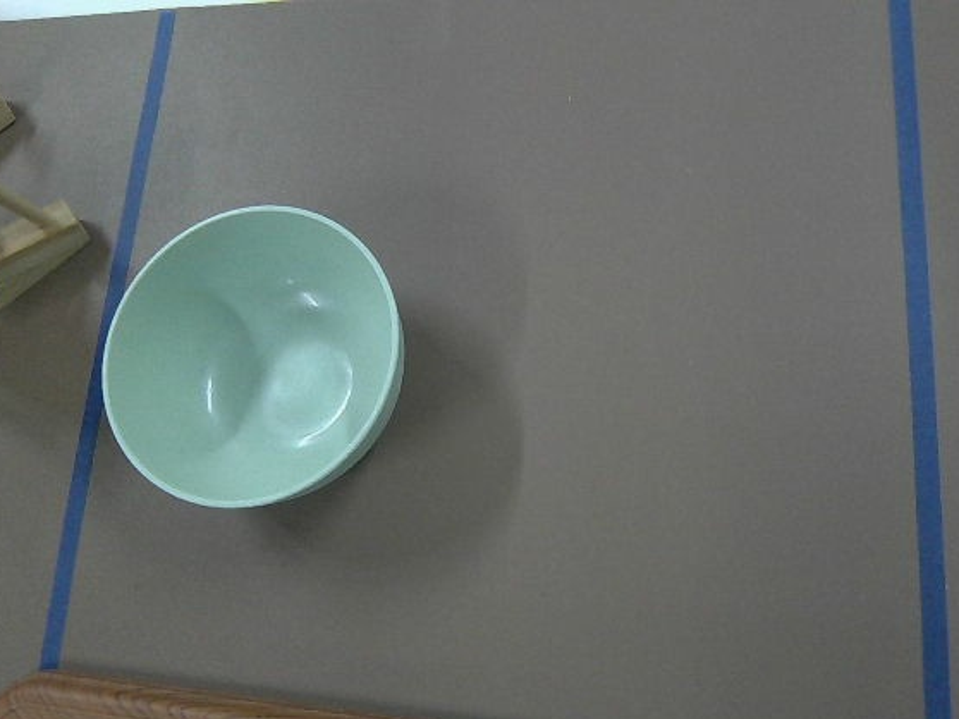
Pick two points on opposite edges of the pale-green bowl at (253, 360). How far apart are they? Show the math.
Actual size ≈ 13.3 cm
Opposite edges: (105, 406), (396, 309)
Size in pixels = √((396 − 105)² + (406 − 309)²) = 307 px
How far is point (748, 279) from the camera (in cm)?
37.3
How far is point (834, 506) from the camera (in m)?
0.344
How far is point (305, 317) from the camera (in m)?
0.393
